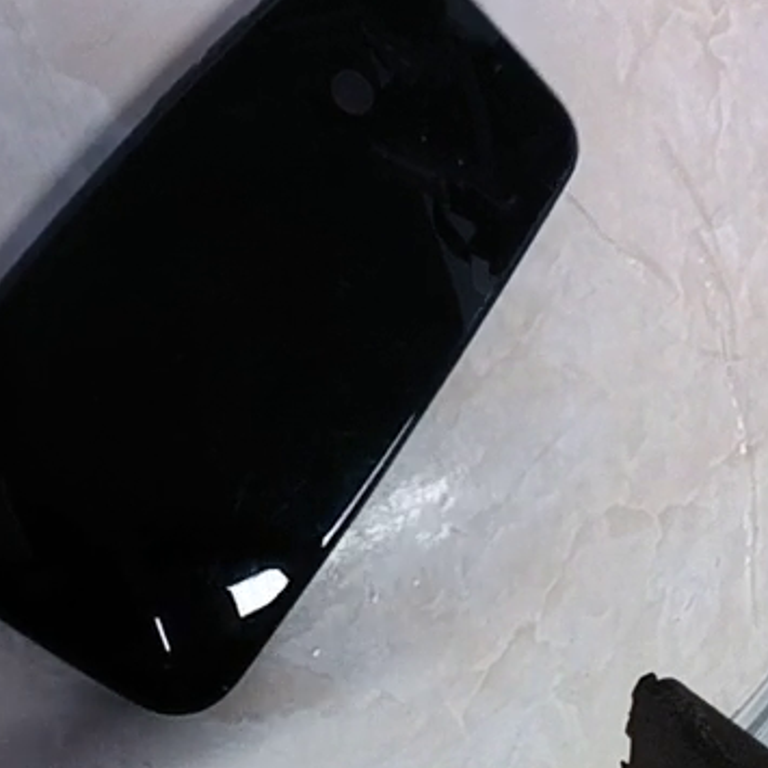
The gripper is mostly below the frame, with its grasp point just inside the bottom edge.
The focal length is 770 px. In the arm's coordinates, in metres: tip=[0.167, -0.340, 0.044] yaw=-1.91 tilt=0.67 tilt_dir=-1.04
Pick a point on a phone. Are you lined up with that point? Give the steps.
Phone: pixel (148, 440)
Going straight down, the gripper lands at: (216, 664)
Error right in the picture ≈ -0.010 m
Error up in the picture ≈ 0.040 m
Picture right, in the arm's axes = (cos(yaw), sin(yaw)) = (cos(-1.91), sin(-1.91)) = (-0.333, -0.943)
Picture up, in the arm's axes = (-sin(yaw), cos(yaw)) = (0.943, -0.333)
Move = error right · picture right + error up · picture up = -0.010 · (-0.333, -0.943) + 0.040 · (0.943, -0.333) = (0.041, -0.004) m
Target = tip + move = (0.167, -0.340) + (0.041, -0.004) = (0.208, -0.344) m
Distance to move = √(0.041² + (-0.004)²) = 0.041 m
Lined up (within 0.02 m)? 0.041 ≥ 0.02, so no
